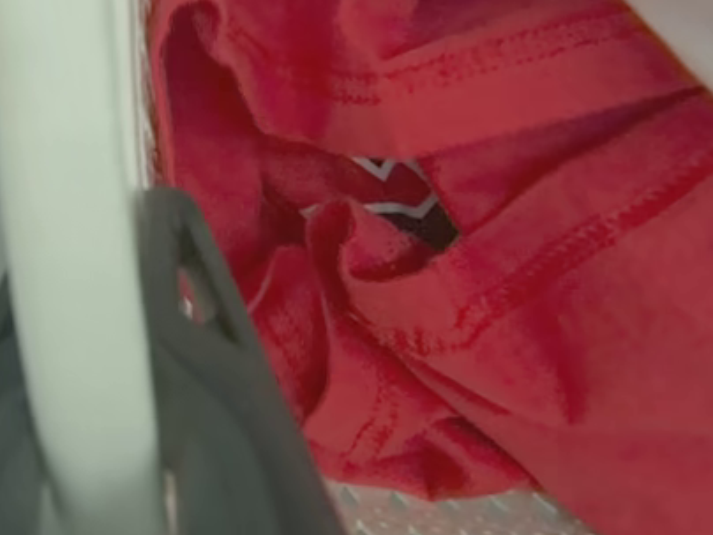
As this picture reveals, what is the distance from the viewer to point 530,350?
19.9 centimetres

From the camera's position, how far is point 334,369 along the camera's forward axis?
192 mm

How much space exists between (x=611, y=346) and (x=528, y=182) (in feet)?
0.12

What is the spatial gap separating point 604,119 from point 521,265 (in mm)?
34

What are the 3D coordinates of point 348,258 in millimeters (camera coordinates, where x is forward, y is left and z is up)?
(187, 2, 2)

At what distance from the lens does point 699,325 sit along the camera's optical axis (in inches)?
7.44

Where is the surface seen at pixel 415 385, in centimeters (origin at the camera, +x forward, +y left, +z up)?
(20.4, -1.2, -2.6)

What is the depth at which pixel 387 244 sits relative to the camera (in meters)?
0.19

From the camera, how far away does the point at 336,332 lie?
19.2 centimetres

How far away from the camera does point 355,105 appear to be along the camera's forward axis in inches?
6.86

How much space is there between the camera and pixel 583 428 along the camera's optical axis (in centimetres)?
20.4

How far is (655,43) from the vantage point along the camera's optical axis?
18.1cm

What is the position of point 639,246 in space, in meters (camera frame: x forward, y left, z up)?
(0.187, -0.053, 0.005)

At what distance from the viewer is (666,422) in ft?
0.66
